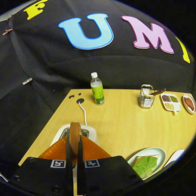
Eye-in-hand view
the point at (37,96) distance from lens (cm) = 76.7
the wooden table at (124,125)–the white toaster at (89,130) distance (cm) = 23.6
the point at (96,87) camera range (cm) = 47.8
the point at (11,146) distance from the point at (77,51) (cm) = 106.7
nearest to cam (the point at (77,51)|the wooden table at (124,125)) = wooden table at (124,125)
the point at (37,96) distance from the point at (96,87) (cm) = 67.9
